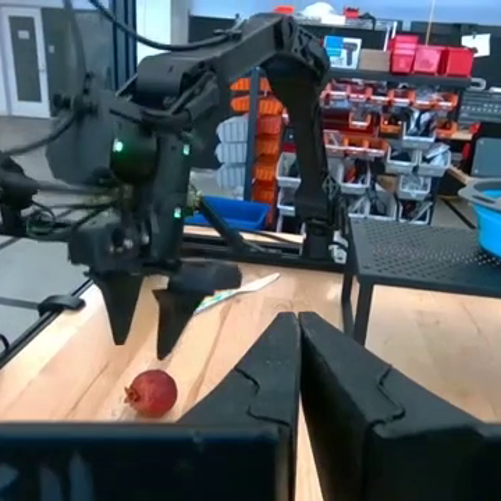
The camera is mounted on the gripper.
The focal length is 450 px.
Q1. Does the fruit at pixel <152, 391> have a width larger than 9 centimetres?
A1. no

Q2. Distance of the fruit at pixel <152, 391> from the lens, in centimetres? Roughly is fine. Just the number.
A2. 44

